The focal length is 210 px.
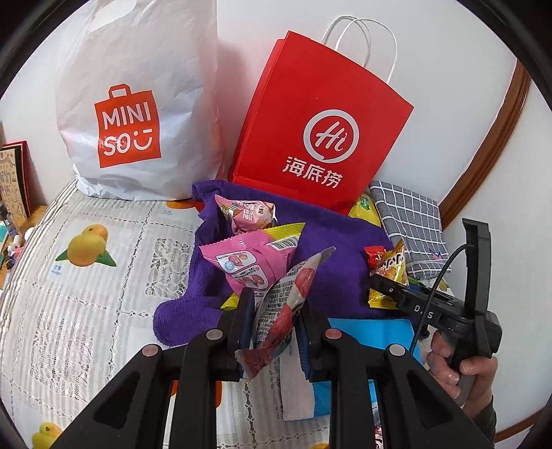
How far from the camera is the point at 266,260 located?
0.17 m

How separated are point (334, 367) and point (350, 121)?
0.29 m

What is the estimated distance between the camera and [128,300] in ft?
0.55

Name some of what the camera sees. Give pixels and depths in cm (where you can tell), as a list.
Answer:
- red-and-white snack wrapper [286,294]: 9.0 cm
- purple towel [338,249]

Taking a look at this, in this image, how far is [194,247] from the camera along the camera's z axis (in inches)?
7.35

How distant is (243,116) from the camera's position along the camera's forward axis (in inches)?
12.70

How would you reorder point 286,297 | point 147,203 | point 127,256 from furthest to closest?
point 147,203, point 127,256, point 286,297

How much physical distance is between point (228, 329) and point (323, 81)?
27.9 cm

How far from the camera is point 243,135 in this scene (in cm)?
28.5

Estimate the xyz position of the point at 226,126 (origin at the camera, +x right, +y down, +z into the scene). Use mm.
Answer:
(-80, -200, 332)

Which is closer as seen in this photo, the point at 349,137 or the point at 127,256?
the point at 127,256

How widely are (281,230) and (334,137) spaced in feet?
0.56

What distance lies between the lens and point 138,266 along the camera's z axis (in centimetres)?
19.5

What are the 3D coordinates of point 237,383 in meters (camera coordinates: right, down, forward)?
(-0.030, 0.127, 0.155)

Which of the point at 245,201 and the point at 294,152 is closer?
the point at 245,201

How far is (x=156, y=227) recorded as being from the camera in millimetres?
239

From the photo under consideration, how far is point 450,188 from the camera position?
0.51m

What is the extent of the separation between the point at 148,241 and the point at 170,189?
82mm
